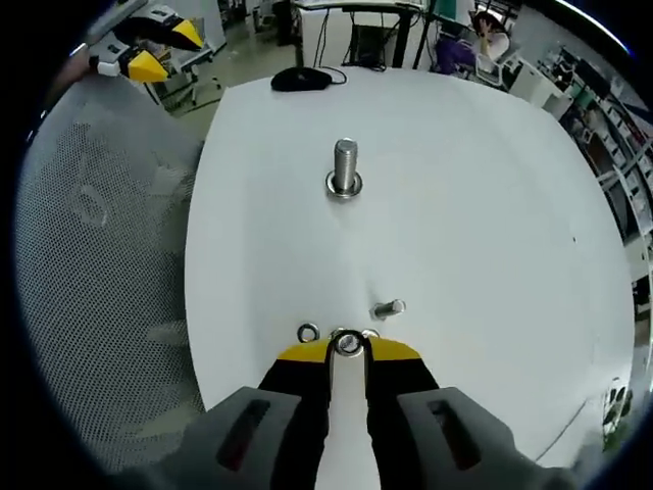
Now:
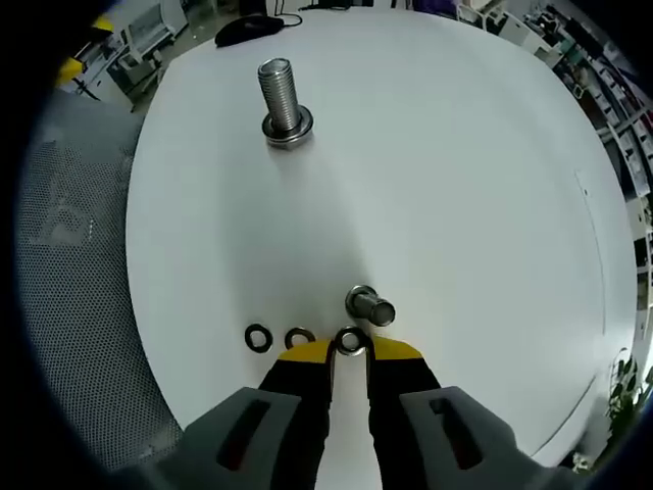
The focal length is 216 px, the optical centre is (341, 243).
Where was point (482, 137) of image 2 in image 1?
[480, 201]
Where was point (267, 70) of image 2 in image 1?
[342, 147]
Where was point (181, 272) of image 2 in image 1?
[246, 280]
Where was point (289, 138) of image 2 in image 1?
[343, 195]
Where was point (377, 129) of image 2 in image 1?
[403, 194]
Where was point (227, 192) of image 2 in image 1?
[293, 227]
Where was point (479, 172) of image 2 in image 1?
[474, 229]
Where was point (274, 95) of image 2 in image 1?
[342, 165]
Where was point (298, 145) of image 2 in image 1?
[349, 200]
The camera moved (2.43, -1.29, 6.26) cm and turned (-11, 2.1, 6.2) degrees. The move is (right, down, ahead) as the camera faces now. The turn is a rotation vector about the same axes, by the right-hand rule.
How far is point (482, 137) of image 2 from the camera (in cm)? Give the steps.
Same point in image 1: (480, 201)
Lens distortion: too large to triangulate
Estimated depth ≈ 15.6 cm
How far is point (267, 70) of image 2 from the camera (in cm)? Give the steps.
Same point in image 1: (342, 147)
Lens distortion: too large to triangulate
Estimated depth ≈ 8.2 cm
